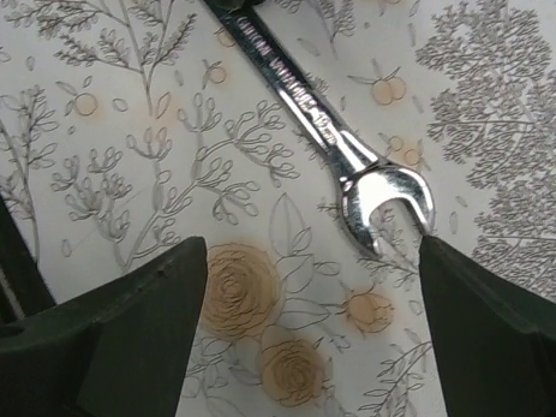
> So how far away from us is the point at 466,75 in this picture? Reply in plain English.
I'd estimate 196mm.
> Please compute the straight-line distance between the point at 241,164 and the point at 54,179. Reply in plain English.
roughly 75mm
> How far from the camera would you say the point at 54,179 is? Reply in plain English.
196mm or so.
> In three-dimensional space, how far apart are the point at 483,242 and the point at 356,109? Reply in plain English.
Best guess: 78mm.
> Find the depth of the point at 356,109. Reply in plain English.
About 196mm.
